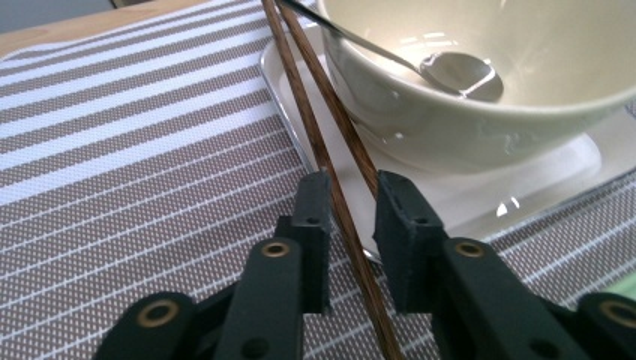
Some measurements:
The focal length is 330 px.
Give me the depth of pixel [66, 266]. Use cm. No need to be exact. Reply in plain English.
I'd say 13 centimeters.
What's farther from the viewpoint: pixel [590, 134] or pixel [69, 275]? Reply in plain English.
Farther: pixel [590, 134]
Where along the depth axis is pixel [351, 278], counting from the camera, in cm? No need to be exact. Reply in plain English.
That's 12 centimeters.
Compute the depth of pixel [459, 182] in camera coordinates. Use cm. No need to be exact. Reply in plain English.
Roughly 15 centimeters.
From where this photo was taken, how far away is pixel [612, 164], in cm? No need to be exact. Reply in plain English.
I'd estimate 15 centimeters.
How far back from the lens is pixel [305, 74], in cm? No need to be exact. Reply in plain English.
Its depth is about 19 centimeters.
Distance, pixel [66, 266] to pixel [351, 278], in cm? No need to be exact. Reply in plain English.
approx 12 centimeters
